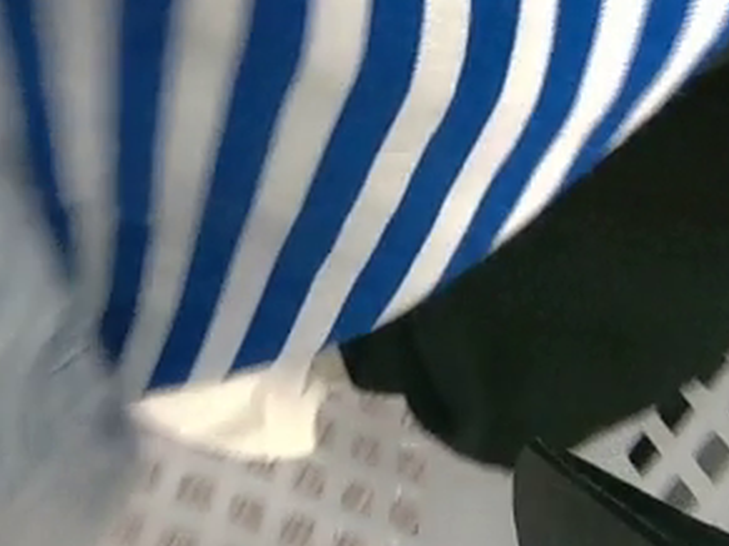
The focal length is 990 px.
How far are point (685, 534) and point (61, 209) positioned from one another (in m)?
0.071

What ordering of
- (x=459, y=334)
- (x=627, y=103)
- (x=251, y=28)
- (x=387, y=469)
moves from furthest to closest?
(x=387, y=469)
(x=459, y=334)
(x=627, y=103)
(x=251, y=28)

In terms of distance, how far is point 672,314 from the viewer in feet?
0.497

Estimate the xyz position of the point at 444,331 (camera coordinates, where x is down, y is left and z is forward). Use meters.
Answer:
(0.009, -0.012, 0.150)

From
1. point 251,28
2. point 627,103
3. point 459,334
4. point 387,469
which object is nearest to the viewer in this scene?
point 251,28

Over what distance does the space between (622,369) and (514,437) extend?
0.023 metres

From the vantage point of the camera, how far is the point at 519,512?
0.492 feet

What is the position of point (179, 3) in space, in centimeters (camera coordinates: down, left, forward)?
(-1.9, 1.3, 7.0)

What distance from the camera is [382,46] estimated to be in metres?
0.078

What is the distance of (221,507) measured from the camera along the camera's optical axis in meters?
0.175

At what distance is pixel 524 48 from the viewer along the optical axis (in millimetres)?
84

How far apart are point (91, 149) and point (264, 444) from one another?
0.097 m

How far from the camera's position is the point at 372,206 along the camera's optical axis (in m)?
0.095

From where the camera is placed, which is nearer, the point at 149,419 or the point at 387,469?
the point at 149,419

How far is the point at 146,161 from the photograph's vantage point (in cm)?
8.3

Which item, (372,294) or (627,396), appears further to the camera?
(627,396)

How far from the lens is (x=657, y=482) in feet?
0.586

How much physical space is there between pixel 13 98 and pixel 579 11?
46 millimetres

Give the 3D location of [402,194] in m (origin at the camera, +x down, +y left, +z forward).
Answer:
(-0.007, -0.003, 0.095)

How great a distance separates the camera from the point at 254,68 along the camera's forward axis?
7.7 cm

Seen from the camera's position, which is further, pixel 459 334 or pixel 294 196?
pixel 459 334

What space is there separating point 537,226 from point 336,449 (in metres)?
0.077
